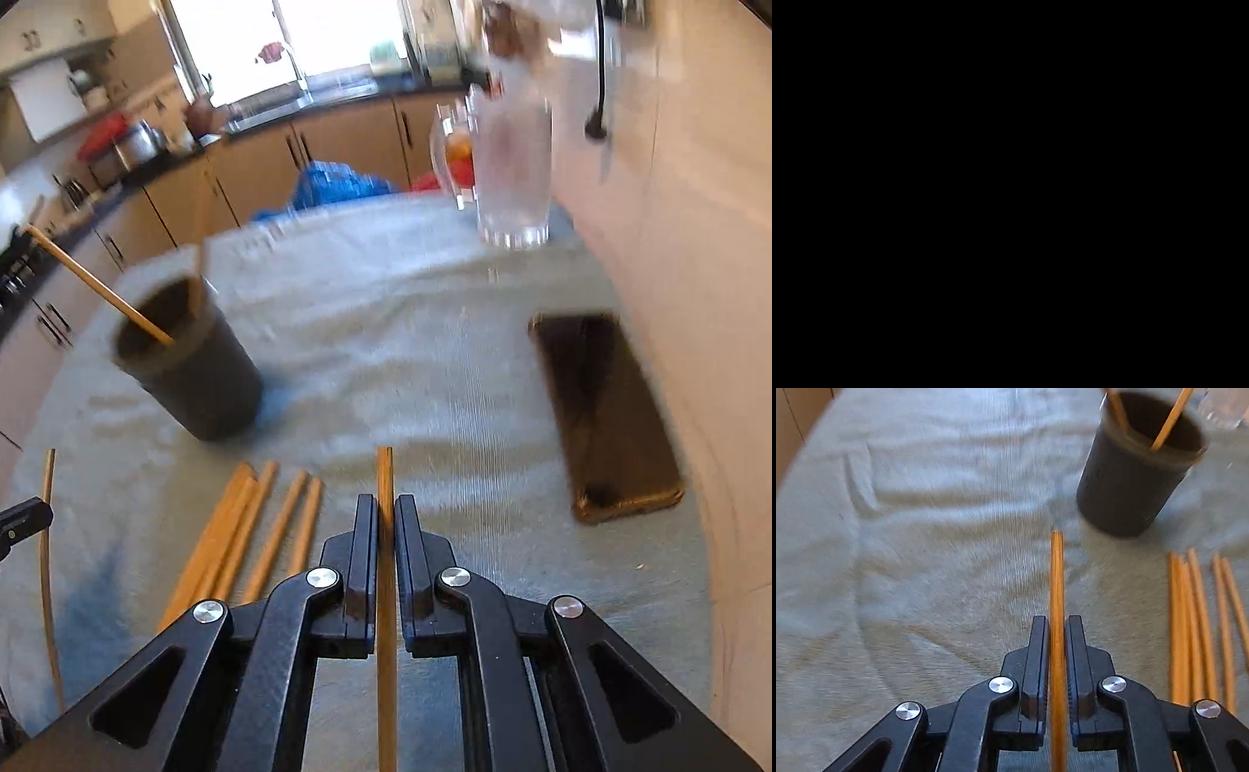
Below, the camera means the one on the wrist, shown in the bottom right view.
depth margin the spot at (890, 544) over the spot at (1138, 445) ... 0.07 metres
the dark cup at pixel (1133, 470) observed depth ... 0.18 metres
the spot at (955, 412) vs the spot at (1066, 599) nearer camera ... the spot at (1066, 599)
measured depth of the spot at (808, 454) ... 0.29 metres
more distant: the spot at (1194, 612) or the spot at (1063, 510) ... the spot at (1063, 510)
